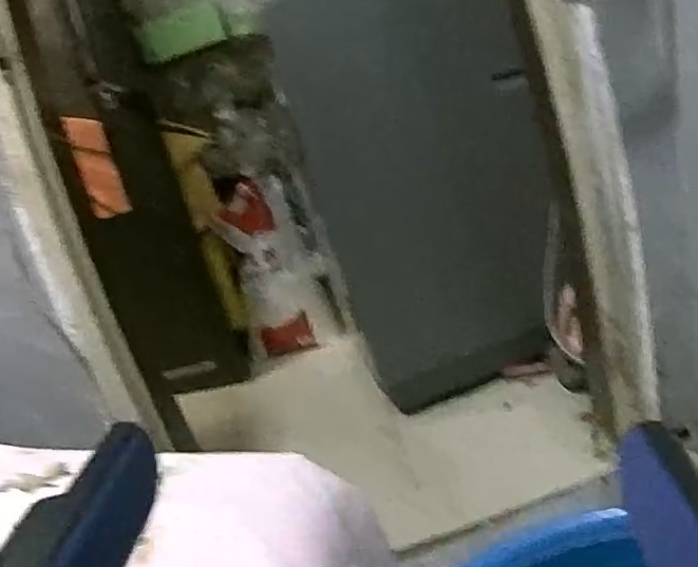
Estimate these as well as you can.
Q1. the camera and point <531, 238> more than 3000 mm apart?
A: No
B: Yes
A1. A: No

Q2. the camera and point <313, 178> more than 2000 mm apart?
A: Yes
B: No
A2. B: No

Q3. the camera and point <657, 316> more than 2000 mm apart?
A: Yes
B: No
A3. B: No

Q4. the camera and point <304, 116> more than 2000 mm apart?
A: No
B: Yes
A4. A: No

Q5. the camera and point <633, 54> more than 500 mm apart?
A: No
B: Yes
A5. B: Yes

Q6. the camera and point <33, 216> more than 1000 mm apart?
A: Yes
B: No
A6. B: No

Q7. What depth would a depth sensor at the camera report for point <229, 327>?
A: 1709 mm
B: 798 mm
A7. A: 1709 mm

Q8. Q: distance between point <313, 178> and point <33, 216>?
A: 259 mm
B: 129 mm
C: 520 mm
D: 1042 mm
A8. C: 520 mm

